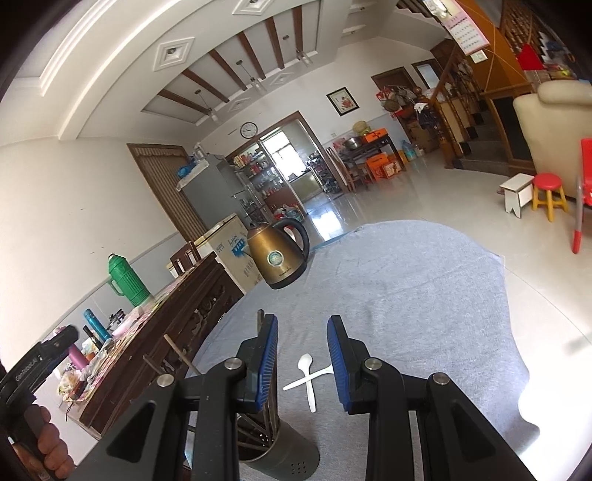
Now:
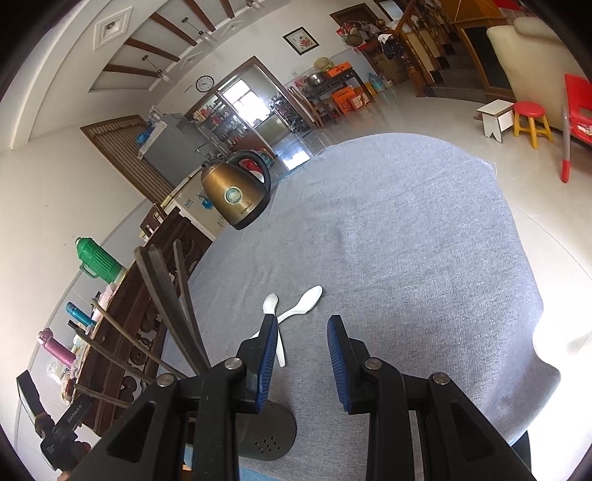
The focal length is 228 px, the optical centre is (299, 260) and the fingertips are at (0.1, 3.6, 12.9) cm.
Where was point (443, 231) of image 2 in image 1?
[451, 319]
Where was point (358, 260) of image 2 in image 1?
[383, 336]
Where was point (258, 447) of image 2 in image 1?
[292, 468]
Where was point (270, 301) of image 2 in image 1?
[305, 360]
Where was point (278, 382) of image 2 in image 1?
[306, 424]
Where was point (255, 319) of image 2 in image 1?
[288, 373]
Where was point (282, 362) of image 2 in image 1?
[313, 409]
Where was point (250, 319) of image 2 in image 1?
[284, 372]
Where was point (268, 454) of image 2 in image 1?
[296, 475]
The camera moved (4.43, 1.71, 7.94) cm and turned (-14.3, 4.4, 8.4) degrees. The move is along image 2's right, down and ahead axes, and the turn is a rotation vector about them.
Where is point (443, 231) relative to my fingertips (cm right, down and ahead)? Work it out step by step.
Same point in image 1: (451, 319)
Lens distortion: too large to triangulate
Depth by eye ~ 23.4 cm
Right of the camera ~ 17.3 cm
Down from the camera ~ -3.5 cm
Offset = (right, down, depth) - fingertips = (17.3, -3.5, 23.4) - (0.1, 3.6, 12.9) = (17.2, -7.1, 10.5) cm
If I closed now, would that point be between the fingertips? no
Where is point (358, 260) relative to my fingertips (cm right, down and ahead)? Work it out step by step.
Same point in image 1: (383, 336)
Lens distortion: small
Corrected for the turn = (383, 336) rotated by (14.3, -4.4, -8.4) degrees = (366, 265)
Parallax in x = 366 - 358 = 8 px, too small to triangulate
Depth by eye ~ 29.7 cm
Right of the camera ~ 7.8 cm
Down from the camera ~ -0.1 cm
Offset = (right, down, depth) - fingertips = (7.8, -0.1, 29.7) - (0.1, 3.6, 12.9) = (7.7, -3.7, 16.8) cm
If I closed now, would that point be between the fingertips? no
